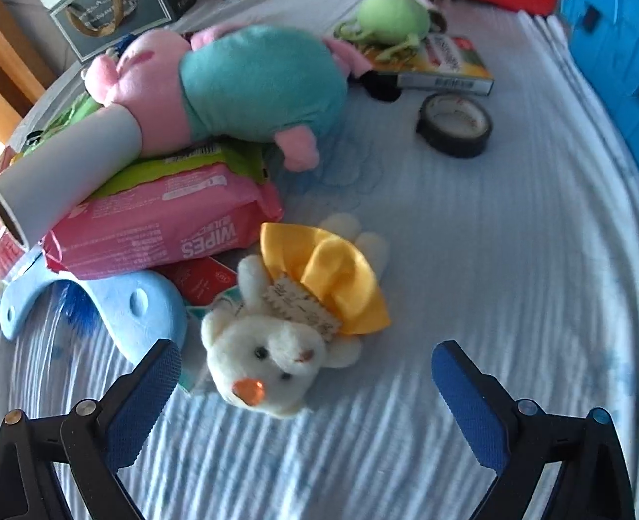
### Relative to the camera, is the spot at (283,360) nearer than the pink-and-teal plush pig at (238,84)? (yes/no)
Yes.

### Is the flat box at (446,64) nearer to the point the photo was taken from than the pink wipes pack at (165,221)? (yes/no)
No.

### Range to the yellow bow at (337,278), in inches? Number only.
5.5

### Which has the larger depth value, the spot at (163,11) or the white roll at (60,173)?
spot at (163,11)

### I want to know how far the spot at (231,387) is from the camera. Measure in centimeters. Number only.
12.0

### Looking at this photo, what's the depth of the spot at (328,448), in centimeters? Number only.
13.5

